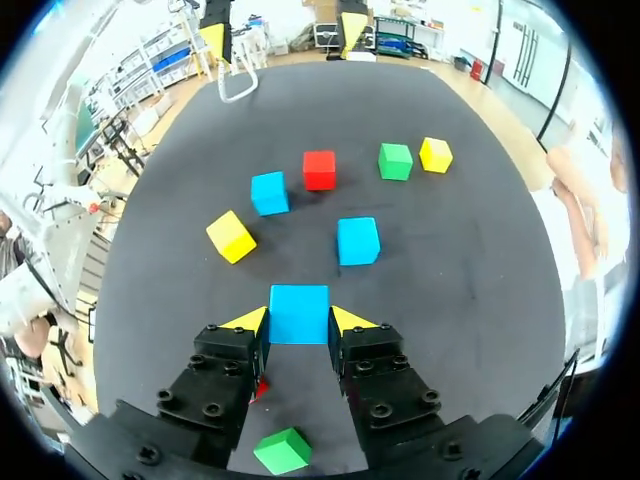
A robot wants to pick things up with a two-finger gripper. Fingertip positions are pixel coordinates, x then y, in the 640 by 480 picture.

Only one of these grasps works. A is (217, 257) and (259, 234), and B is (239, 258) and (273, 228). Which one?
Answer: A

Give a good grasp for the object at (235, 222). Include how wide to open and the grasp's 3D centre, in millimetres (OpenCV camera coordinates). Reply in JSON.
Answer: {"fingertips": [[214, 257], [256, 225]], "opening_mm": 52, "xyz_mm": [-67, 9, 194]}

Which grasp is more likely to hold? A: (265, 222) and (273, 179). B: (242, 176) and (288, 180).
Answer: A

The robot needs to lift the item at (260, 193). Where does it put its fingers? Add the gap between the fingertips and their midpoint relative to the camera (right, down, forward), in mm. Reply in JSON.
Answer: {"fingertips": [[248, 203], [299, 195]], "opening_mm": 53, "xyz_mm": [-33, -34, 212]}

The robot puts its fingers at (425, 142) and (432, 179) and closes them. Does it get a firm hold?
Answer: Yes

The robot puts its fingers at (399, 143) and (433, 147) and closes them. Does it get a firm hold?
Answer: No

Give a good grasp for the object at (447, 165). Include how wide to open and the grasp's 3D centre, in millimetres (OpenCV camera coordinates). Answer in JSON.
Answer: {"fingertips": [[404, 147], [460, 173]], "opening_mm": 81, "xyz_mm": [160, -91, 219]}

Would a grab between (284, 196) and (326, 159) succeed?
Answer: No

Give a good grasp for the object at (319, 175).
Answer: [[296, 177], [345, 174]]

